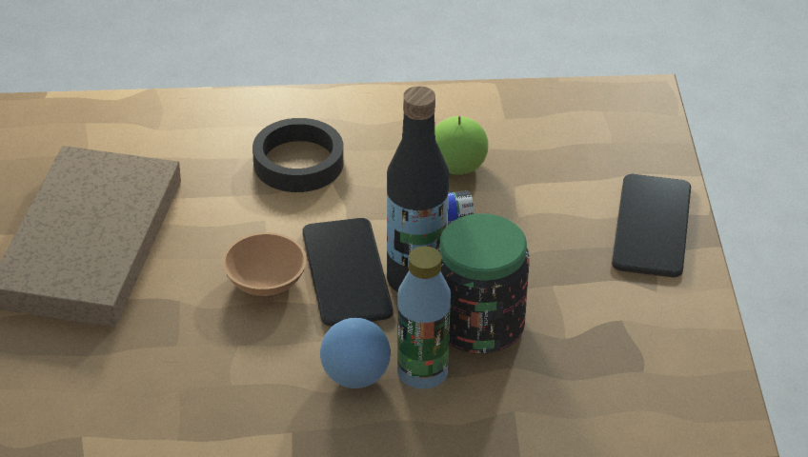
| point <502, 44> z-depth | 11 feet. |
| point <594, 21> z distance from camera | 11 feet. |
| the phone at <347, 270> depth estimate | 6 feet. |
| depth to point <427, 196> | 6 feet. |
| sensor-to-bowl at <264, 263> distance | 6 feet. |
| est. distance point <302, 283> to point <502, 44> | 5 feet. |
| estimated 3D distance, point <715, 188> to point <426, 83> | 4 feet. |
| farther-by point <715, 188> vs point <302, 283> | 4 feet. |
